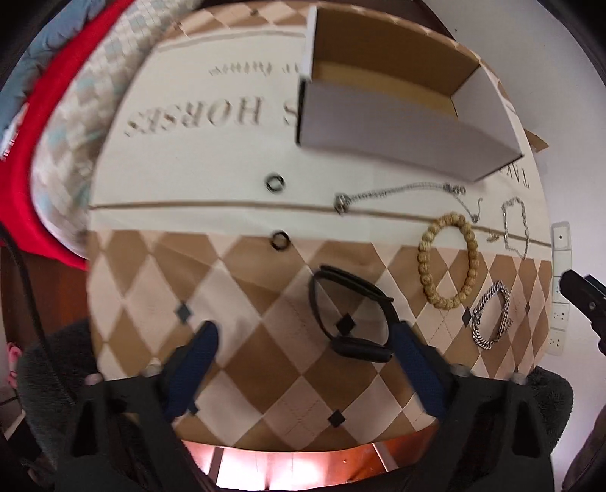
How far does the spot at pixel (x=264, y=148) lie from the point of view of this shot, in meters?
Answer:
0.165m
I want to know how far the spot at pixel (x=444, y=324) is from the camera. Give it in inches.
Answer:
6.6in
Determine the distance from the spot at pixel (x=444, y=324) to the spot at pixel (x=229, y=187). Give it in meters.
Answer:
0.207m
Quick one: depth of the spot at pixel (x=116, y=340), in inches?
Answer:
5.7in
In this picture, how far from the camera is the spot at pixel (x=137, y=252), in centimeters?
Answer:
15.1cm
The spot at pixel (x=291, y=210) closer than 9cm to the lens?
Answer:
no
